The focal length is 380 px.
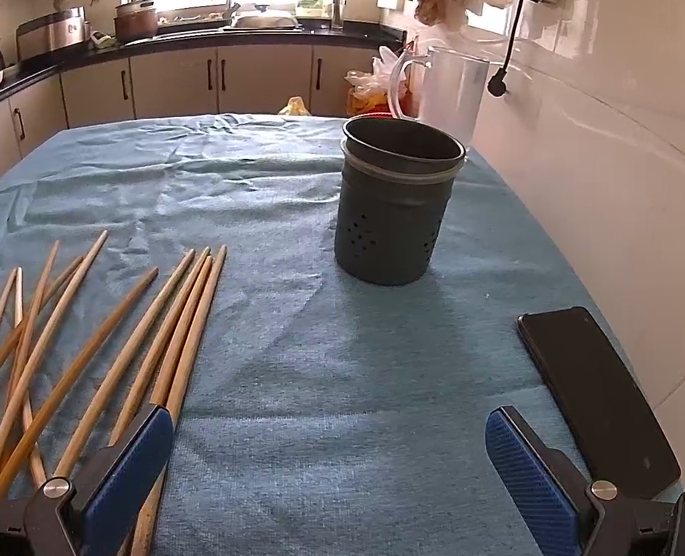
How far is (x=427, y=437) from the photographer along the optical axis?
0.600ft

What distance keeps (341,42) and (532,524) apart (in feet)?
4.946

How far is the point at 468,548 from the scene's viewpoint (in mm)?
136

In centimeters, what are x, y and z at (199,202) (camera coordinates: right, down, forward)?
(-13.1, -7.1, 32.9)

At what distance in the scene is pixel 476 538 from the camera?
0.140m

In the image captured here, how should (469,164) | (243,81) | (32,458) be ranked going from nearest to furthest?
(32,458), (469,164), (243,81)

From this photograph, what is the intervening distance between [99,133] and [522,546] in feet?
2.249

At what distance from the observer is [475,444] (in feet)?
0.592

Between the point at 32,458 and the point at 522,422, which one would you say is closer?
the point at 522,422

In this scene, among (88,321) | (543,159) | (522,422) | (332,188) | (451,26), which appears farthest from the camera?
(451,26)

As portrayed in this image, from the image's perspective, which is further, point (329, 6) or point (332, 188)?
point (329, 6)

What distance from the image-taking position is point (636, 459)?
0.162 metres

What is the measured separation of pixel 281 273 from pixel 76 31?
1.735m

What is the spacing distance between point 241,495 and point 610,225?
1.595 feet

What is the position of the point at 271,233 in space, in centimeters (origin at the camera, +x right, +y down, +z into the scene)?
(-5.8, -3.7, 30.6)

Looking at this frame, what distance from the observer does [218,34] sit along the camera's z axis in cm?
116.5

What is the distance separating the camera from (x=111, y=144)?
1.446 ft

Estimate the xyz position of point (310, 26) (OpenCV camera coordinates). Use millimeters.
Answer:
(-136, -1176, 1475)

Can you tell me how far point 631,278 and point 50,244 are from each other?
24.06 inches

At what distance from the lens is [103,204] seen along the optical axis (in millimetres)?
319

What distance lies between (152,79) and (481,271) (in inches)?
58.92

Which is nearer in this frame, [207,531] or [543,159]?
[207,531]

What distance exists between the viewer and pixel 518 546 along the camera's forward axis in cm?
13.5
